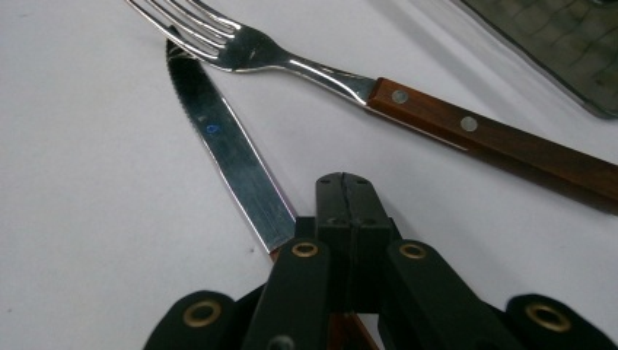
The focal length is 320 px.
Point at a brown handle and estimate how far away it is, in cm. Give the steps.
Location: (569, 171)
Edges: (490, 162), (504, 126)
Size in the image = sqrt((504 - 490)^2 + (162 - 126)^2) = 39 px
Real size: about 1.4 cm
Distance = focal length * real size / size in the image = 320 * 1.4 / 39 = 11.5 cm
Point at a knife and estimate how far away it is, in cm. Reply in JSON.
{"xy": [251, 185], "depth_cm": 11.4}
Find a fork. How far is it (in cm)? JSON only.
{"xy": [223, 43], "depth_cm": 13.3}
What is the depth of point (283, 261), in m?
0.064
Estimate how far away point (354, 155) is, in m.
0.119
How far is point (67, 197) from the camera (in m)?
0.112
